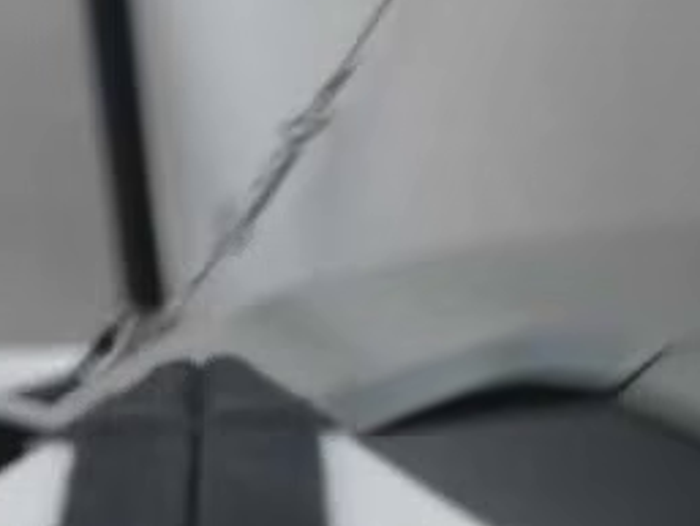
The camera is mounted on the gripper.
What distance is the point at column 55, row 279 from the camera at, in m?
About 0.922 m from the camera.

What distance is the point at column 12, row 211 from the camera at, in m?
About 0.903 m from the camera.

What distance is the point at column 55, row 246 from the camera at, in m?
About 0.913 m from the camera.

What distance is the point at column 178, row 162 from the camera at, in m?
About 0.863 m from the camera.

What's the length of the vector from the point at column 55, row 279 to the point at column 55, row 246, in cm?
About 2.0 cm apart.

